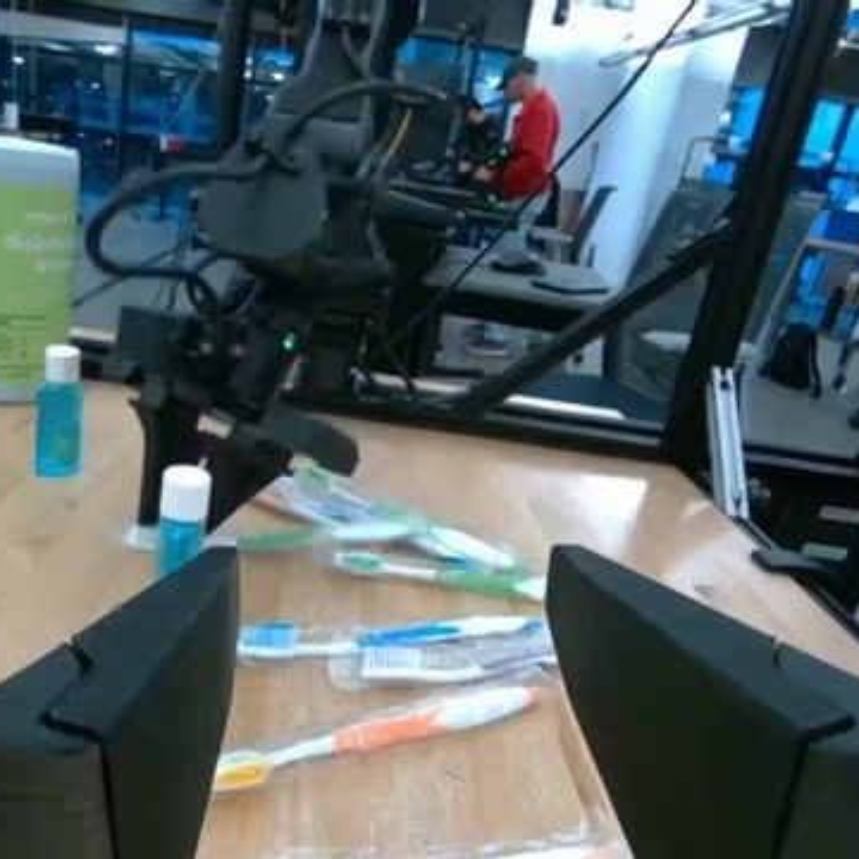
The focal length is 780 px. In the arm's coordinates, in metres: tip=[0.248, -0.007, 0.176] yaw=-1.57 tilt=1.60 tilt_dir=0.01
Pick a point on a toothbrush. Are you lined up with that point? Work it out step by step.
Toothbrush: pixel (246, 767)
Going straight down, the gripper lands: below the picture
Gap right in the picture ~ -0.016 m
Gap up in the picture ~ 0.157 m
Picture right, in the arm's axes = (cos(yaw), sin(yaw)) = (cos(-1.57), sin(-1.57)) = (0.001, -1.000)
Picture up, in the arm's axes = (-sin(yaw), cos(yaw)) = (1.000, 0.001)
Move = gap right * picture right + gap up * picture up = -0.016 * (0.001, -1.000) + 0.157 * (1.000, 0.001) = (0.157, 0.016) m
New position = tip + move = (0.248, -0.007) + (0.157, 0.016) = (0.405, 0.009) m
Length of the move = sqrt(0.157**2 + 0.016**2) = 0.158 m
Lined up (within 0.02 m)? 0.158 >= 0.02, so no
